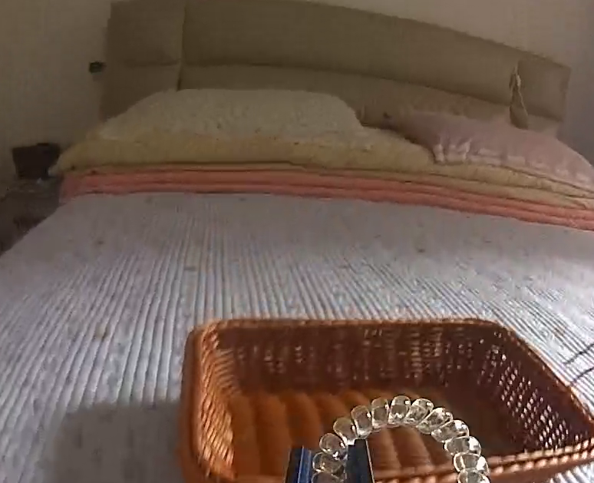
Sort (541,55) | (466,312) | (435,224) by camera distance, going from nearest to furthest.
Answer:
(466,312) → (435,224) → (541,55)

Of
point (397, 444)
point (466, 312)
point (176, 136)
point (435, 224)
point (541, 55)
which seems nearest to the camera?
point (397, 444)

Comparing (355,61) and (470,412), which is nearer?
(470,412)

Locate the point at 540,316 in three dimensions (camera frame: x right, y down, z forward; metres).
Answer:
(0.347, 0.096, 0.605)

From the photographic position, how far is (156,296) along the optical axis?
1.847 ft

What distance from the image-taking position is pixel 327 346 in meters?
0.387

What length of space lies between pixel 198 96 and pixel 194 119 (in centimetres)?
14.9

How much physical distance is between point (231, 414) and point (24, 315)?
0.317 meters

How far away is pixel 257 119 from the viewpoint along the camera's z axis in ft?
4.031

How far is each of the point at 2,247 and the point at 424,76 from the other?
5.531 ft

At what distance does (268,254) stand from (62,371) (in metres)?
0.407

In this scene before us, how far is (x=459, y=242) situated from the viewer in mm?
939

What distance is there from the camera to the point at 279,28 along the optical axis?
1629 mm

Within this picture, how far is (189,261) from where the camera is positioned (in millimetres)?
690

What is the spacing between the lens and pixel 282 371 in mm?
381

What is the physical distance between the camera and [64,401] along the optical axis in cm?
35.2

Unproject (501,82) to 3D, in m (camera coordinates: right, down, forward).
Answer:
(0.823, -0.701, 1.773)

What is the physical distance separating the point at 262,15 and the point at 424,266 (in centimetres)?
128.1

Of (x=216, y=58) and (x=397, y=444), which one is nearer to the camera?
(x=397, y=444)

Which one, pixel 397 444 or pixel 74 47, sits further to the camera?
pixel 74 47

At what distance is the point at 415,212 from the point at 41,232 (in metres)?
0.850

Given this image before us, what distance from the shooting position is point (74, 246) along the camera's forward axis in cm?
72.7

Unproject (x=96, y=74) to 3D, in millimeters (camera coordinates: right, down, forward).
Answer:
(-809, -713, 1725)
